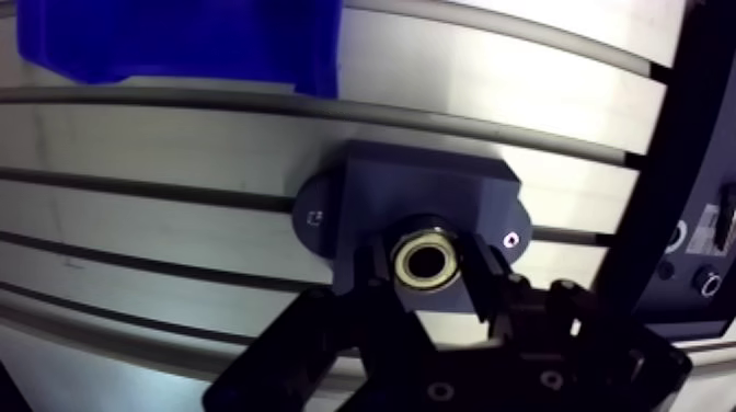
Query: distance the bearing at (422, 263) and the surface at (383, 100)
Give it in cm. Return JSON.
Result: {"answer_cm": 7.3}
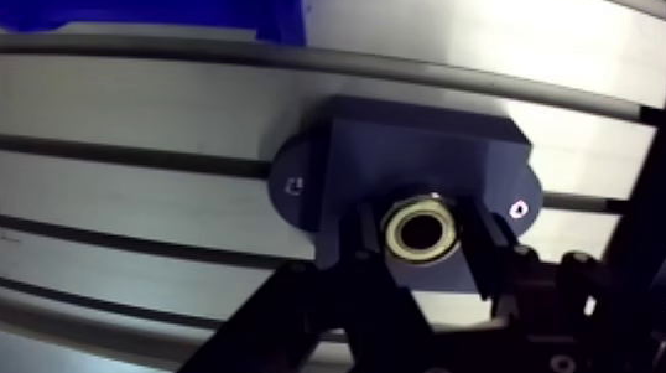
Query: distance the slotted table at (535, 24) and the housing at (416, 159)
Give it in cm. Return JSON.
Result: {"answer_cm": 7.2}
